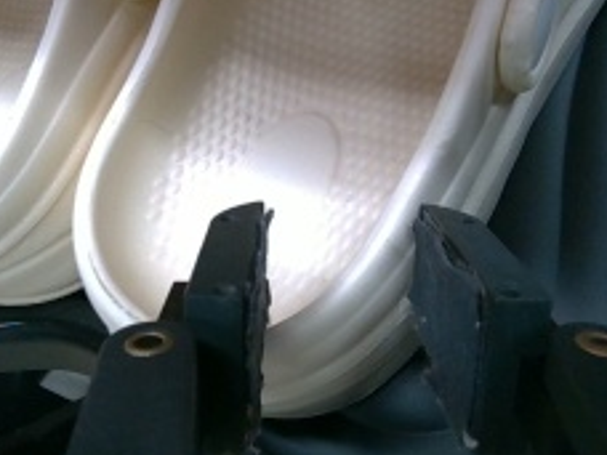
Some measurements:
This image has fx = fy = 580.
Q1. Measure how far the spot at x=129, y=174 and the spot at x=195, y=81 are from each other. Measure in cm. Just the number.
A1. 2.9

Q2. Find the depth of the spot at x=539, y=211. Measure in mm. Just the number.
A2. 158

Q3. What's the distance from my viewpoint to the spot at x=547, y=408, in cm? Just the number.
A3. 6.9

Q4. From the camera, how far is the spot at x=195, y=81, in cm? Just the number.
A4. 13.4

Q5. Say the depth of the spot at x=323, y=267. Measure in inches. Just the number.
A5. 4.7

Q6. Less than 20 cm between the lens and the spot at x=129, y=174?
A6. Yes.

